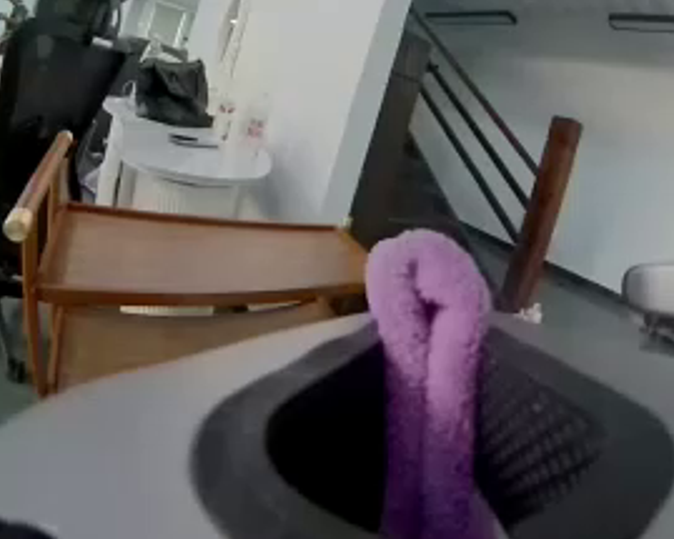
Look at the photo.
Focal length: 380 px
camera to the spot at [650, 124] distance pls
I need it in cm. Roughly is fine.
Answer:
About 223 centimetres.
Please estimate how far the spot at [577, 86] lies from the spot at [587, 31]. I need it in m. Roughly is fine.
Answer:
Somewhere around 0.58 metres.
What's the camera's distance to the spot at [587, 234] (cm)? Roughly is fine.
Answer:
284 centimetres, roughly.
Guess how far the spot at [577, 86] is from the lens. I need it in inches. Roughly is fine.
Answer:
That's 107 inches.
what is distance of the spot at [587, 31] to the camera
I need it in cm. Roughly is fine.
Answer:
251 centimetres, roughly.
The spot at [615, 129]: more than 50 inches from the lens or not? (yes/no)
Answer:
yes
